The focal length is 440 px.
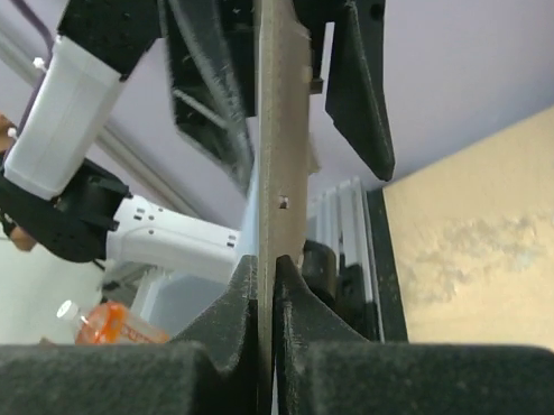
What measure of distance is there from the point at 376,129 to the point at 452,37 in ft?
1.60

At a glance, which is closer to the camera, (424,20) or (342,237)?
(424,20)

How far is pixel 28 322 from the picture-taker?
260.4 cm

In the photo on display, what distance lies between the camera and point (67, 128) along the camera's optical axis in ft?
1.22

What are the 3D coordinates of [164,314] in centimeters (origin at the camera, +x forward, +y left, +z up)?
(89.3, 23.1, -21.9)

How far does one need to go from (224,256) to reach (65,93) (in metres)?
0.23

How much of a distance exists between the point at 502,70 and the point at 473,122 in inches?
3.46

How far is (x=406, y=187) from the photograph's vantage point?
0.70 m

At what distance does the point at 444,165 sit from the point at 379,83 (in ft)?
1.69

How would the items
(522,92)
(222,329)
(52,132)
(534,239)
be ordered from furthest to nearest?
(522,92) > (534,239) > (52,132) > (222,329)

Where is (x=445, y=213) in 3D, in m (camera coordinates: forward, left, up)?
(0.615, -0.235, -0.009)

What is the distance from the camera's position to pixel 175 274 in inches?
38.58

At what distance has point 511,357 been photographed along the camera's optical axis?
0.111 feet

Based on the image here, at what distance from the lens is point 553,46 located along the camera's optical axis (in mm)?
604

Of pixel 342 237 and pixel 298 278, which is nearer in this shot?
pixel 298 278

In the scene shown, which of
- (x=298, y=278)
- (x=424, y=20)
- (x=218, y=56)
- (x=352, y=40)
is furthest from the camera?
(x=424, y=20)

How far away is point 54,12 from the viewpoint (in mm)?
625

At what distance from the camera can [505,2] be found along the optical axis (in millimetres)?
576

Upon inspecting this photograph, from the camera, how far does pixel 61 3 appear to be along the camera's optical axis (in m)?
0.62

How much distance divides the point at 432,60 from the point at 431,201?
20.3cm

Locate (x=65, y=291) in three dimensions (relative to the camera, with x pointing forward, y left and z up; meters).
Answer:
(2.814, 1.373, -0.542)

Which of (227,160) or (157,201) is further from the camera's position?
(157,201)

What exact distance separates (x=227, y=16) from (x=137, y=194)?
63.1cm
